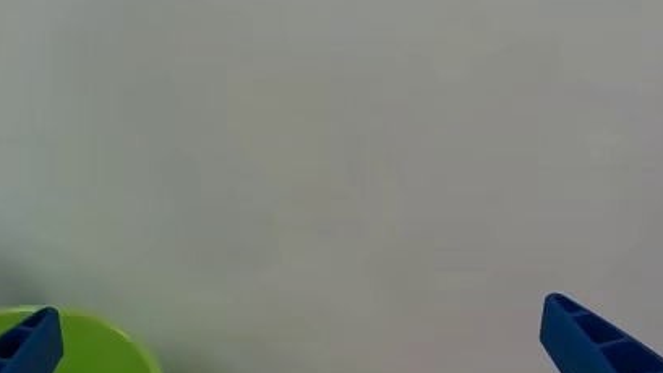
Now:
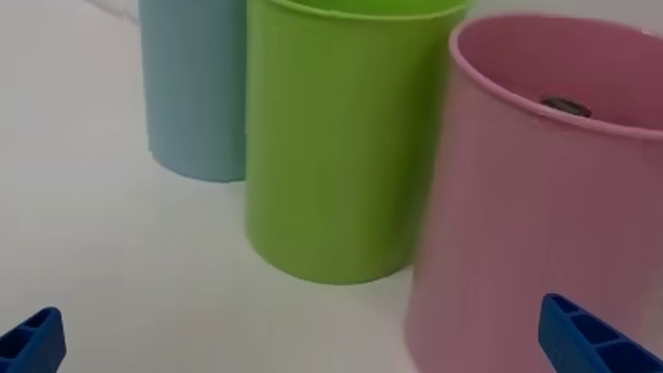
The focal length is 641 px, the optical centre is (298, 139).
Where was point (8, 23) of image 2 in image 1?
out of view
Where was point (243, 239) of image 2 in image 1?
out of view
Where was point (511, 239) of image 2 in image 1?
out of view
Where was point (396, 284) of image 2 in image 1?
out of view
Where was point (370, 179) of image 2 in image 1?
out of view
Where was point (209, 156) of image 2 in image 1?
out of view
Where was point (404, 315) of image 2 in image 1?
out of view
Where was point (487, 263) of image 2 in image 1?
out of view
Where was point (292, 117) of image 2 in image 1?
out of view
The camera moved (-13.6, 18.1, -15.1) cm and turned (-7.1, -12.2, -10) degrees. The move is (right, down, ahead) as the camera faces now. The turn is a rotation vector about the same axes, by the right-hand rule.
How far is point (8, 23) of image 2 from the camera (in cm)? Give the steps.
Match in image 1: out of view, so can't triangulate
Depth by eye ≈ 91.7 cm
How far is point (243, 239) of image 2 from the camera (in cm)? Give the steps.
Match in image 1: out of view, so can't triangulate
Depth by eye ≈ 53.8 cm
